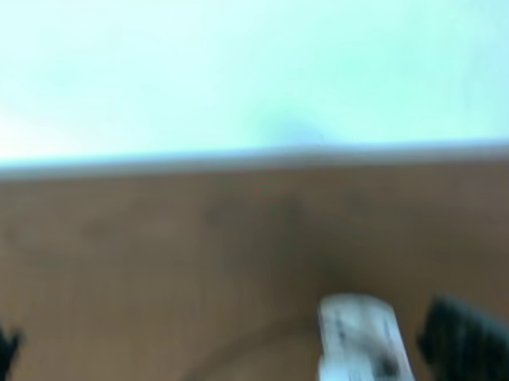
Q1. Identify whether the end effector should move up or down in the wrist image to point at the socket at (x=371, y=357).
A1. Down.

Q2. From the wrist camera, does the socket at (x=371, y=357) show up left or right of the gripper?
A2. Right.

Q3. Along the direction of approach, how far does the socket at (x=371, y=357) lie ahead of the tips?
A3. 18.3 cm.

